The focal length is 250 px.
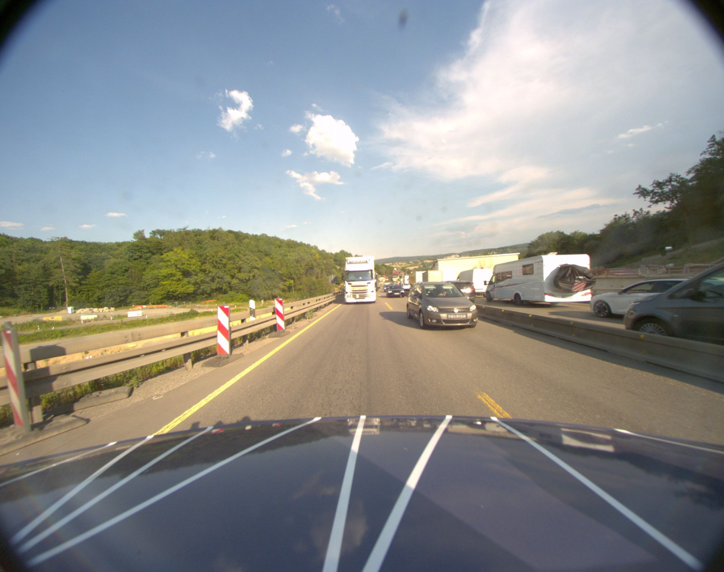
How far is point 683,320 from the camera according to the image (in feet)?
14.9

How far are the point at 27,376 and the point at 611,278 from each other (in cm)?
6575

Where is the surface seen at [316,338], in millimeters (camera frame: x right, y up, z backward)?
(-1531, -1595, -8214)

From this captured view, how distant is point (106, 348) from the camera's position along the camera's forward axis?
12.3 ft

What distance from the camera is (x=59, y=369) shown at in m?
3.26

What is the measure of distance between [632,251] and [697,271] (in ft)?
158

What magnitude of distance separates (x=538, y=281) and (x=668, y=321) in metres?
9.20

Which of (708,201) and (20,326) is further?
(20,326)

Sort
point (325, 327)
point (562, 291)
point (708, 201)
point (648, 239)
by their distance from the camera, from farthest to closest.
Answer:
1. point (648, 239)
2. point (708, 201)
3. point (562, 291)
4. point (325, 327)

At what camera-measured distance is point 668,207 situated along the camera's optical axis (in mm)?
59675

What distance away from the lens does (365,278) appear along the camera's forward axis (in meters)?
20.4

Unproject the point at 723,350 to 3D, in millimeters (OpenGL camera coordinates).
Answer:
(5786, -984, -4091)

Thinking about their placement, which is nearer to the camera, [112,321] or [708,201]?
[708,201]

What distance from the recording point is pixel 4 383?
2655 mm

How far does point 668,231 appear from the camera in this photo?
66.5 meters

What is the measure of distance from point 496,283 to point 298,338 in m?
14.8

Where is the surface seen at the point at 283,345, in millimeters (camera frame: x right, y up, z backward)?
(-2280, -1627, -7279)

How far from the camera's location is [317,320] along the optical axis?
1230cm

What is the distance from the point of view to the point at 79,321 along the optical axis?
76242mm

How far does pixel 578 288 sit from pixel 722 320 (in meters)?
8.93

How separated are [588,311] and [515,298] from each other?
13.9ft

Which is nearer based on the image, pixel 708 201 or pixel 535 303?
pixel 535 303

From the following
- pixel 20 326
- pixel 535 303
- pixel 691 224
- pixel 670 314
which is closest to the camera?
pixel 670 314
